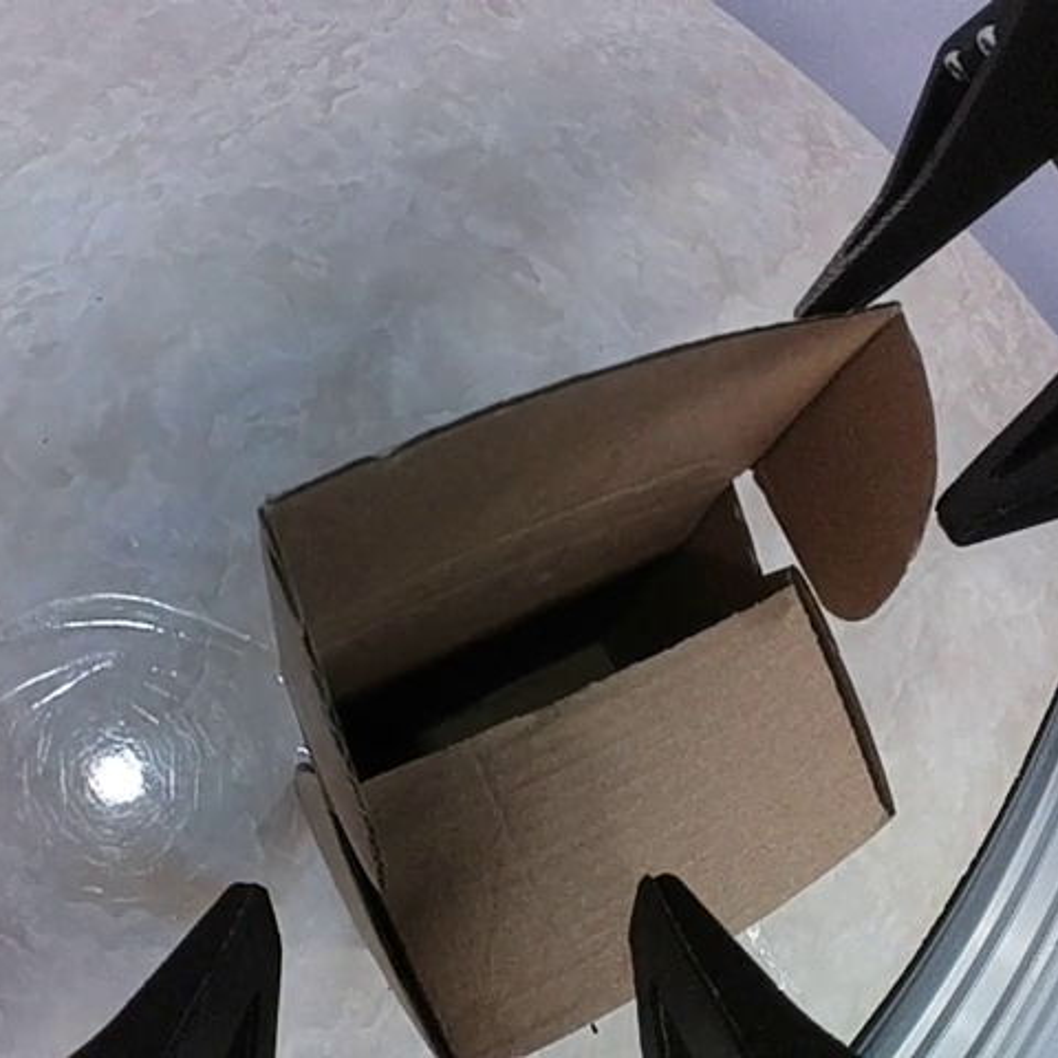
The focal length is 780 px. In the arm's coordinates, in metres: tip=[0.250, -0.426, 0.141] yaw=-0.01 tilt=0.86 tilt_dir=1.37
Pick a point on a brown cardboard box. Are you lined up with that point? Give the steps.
Brown cardboard box: pixel (477, 776)
Spot straight below the gripper: (414, 898)
Gap right in the picture ≈ 0.011 m
Gap up in the picture ≈ 0.021 m
Picture right, in the arm's axes = (cos(yaw), sin(yaw)) = (cos(-0.01), sin(-0.01)) = (1.000, -0.010)
Picture up, in the arm's axes = (-sin(yaw), cos(yaw)) = (0.010, 1.000)
Move = gap right × picture right + gap up × picture up = 0.011 × (1.000, -0.010) + 0.021 × (0.010, 1.000) = (0.011, 0.021) m
Target = tip + move = (0.250, -0.426) + (0.011, 0.021) = (0.261, -0.405) m
Length of the move = √(0.011² + 0.021²) = 0.024 m
Lined up (within 0.02 m)? 0.024 ≥ 0.02, so no
